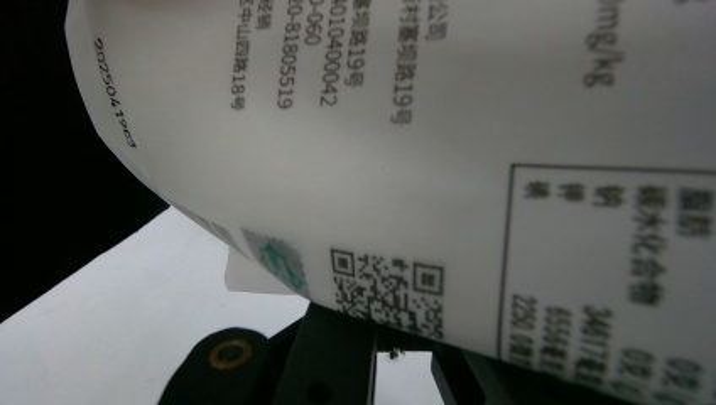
the packet located at (473, 152)–the spot at (80, 311) distance = 341 mm.
camera-nearest of the packet located at (473, 152) and the spot at (80, 311) = The packet located at (473, 152).
the spot at (98, 353) distance from lens = 239 mm.
depth to the spot at (154, 383) = 207 mm.
further back: the spot at (193, 296) or the spot at (448, 156) = The spot at (193, 296).
